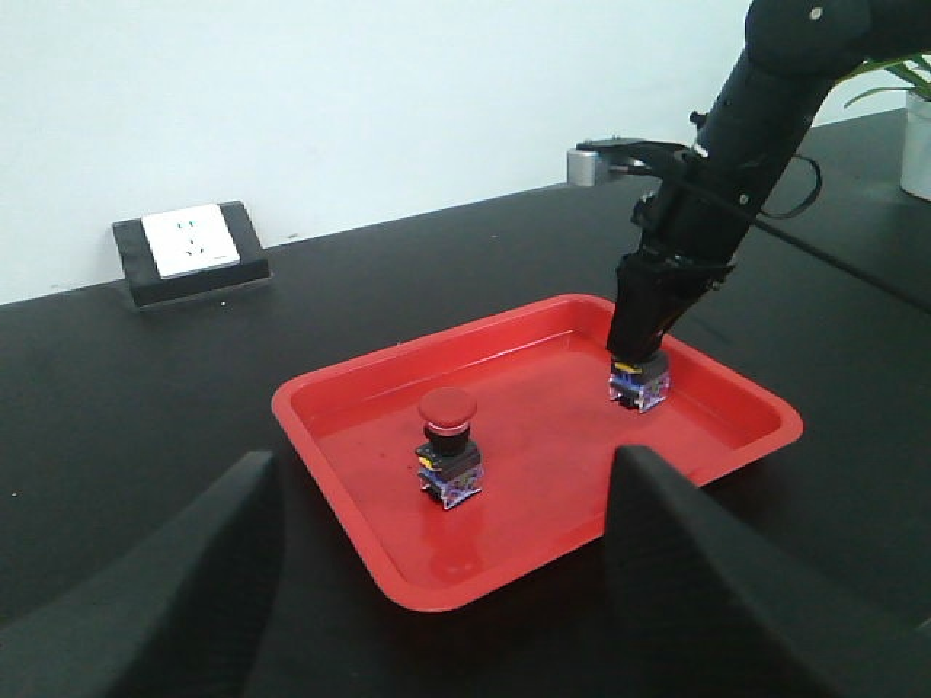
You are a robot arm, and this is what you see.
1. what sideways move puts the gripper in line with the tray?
I'd say 0.080 meters right.
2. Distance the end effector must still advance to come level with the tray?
Estimated 0.382 meters.
